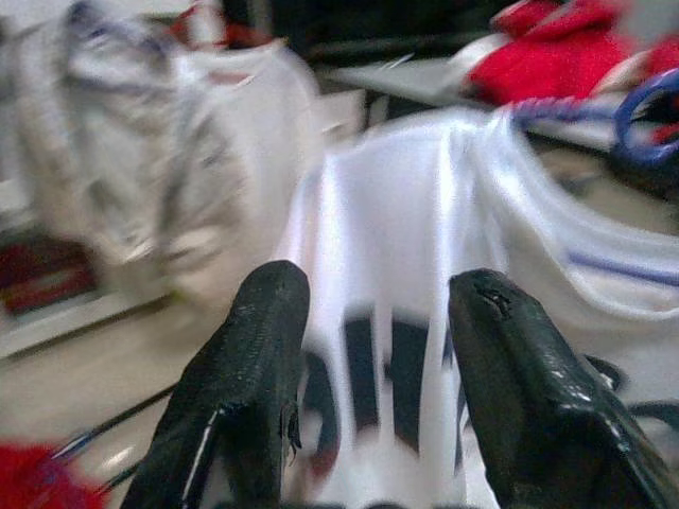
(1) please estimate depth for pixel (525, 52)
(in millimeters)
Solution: 676 mm or so.
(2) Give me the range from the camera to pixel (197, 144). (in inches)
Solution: Depth: 24.7 in.
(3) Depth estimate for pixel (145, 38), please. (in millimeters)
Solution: Roughly 578 mm from the viewpoint.
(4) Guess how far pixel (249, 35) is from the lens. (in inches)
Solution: Depth: 27.1 in.
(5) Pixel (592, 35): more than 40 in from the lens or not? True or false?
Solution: False.
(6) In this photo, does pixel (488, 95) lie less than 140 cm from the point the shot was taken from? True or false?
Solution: True.
